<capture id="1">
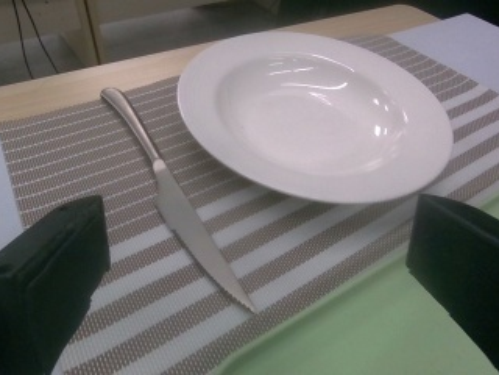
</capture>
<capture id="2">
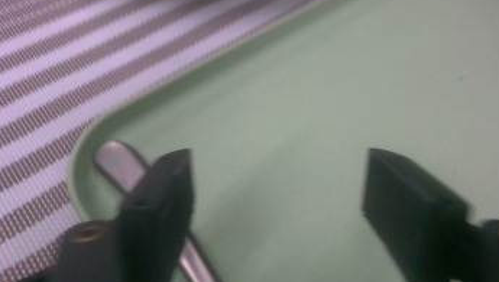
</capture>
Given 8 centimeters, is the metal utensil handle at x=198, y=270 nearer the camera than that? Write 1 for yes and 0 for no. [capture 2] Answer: 0
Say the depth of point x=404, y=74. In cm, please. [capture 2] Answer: approximately 19.1 centimeters
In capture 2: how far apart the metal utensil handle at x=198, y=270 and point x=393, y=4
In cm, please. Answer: approximately 21.4 centimeters
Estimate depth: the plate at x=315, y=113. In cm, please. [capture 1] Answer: approximately 30.5 centimeters
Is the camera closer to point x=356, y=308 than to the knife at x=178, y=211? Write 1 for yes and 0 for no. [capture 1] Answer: 1
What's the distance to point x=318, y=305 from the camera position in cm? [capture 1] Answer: approximately 18.4 centimeters
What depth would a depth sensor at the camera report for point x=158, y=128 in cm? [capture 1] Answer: approximately 27.6 centimeters
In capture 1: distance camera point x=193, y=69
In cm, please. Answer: approximately 27.5 centimeters
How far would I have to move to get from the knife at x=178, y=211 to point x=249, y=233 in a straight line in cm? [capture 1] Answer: approximately 4.9 centimeters
